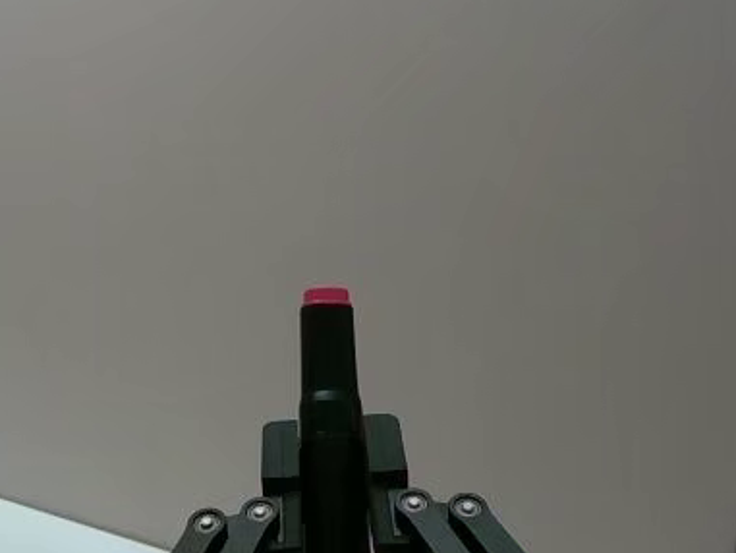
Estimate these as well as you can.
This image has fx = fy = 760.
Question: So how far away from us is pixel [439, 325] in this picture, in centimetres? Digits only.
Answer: 44.7

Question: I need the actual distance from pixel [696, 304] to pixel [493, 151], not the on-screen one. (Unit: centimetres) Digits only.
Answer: 12.7

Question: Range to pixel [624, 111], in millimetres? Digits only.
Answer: 381

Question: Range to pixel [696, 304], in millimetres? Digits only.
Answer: 396

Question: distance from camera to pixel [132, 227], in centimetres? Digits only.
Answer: 50.1

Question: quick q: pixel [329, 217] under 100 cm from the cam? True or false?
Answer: true

